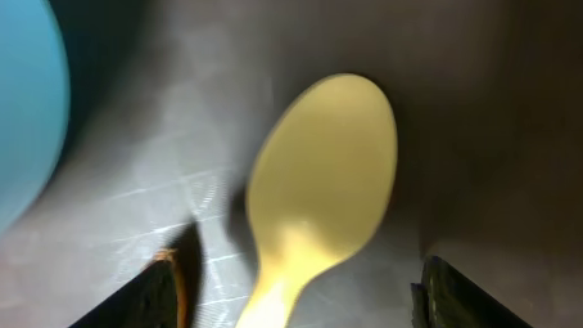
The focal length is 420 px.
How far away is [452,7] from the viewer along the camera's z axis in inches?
4.01

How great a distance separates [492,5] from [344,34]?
3.7 cm

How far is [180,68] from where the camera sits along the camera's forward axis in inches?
4.43

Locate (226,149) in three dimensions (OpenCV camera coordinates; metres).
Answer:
(-0.018, -0.004, 0.115)

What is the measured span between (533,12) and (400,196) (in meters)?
0.06

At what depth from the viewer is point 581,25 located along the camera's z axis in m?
0.10

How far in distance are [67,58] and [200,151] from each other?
0.05m

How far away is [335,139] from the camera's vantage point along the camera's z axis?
103 mm

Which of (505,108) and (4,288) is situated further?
(4,288)

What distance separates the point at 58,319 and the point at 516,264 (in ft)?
0.45

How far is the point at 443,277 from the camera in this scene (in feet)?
0.28

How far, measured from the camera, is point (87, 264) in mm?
127

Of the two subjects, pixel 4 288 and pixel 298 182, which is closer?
pixel 298 182

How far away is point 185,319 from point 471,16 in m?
0.12

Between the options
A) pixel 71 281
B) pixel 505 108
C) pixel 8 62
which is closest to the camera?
pixel 8 62

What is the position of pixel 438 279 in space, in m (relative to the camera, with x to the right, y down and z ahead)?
(0.030, 0.023, 0.085)

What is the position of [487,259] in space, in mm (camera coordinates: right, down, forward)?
(53, 25, 113)

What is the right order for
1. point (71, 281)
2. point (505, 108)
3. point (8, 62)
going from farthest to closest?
point (71, 281), point (505, 108), point (8, 62)

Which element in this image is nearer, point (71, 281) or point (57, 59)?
point (57, 59)

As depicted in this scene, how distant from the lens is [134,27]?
0.11 m

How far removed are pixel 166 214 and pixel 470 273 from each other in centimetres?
8.6

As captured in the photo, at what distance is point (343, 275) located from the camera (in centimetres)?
11.9

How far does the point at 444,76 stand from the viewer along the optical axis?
10.5 centimetres
